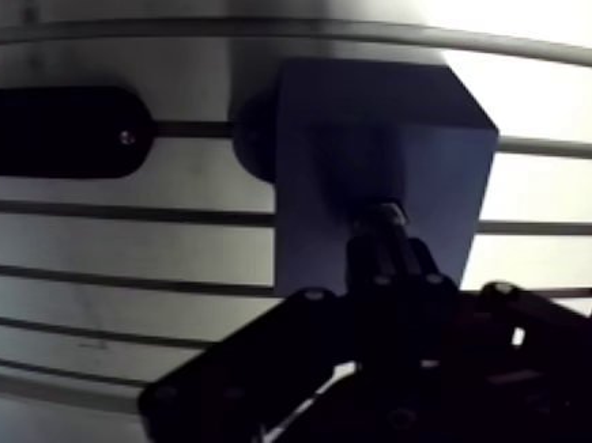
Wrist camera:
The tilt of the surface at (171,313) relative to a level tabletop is 0°.
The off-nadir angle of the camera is 35°.
